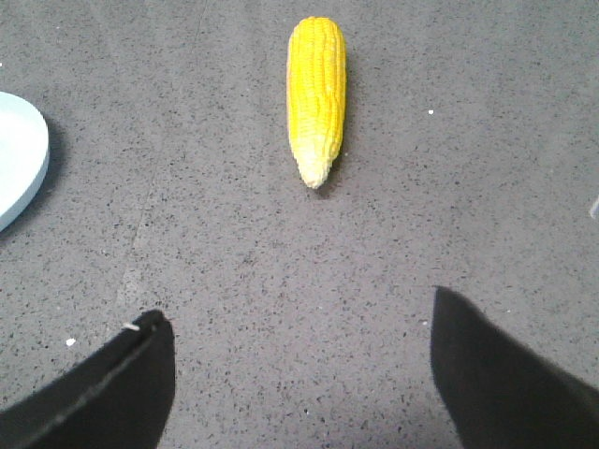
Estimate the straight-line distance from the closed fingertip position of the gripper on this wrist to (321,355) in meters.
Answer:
0.169

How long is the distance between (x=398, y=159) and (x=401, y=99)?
0.074 m

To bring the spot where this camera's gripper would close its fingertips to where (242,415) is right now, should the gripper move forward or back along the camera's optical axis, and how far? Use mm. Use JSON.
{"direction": "forward", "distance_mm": 143}

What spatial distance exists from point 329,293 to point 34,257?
8.23 inches

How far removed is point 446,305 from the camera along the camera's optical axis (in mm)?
109

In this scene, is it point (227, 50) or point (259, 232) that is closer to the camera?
point (259, 232)

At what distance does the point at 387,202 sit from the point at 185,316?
165 millimetres

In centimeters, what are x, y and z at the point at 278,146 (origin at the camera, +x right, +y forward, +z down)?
(-1.5, 38.4, -5.6)

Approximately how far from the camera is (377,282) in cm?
30.4

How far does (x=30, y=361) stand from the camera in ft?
0.926

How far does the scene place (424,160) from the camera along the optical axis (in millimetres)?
367

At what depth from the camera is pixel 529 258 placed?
311 millimetres

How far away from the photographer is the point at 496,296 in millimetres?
296

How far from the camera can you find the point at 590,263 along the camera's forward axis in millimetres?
306

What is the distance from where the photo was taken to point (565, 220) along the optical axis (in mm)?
328

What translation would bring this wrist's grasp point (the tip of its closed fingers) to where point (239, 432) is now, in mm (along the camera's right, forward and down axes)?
(-34, 137, 88)

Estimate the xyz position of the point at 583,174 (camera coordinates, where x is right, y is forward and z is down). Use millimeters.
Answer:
(217, 352, -30)

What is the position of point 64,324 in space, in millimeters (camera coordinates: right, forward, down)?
(-148, 296, 70)

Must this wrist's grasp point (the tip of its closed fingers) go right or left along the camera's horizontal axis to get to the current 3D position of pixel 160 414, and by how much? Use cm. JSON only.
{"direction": "left", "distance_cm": 3.4}

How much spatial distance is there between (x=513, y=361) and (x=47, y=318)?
0.296m

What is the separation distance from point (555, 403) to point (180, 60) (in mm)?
456

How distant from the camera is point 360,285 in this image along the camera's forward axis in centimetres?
30.3

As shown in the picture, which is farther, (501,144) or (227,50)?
(227,50)

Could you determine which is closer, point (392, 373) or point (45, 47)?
point (392, 373)

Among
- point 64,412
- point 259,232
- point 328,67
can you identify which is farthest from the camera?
point 328,67

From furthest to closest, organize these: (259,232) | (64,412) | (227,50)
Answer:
1. (227,50)
2. (259,232)
3. (64,412)
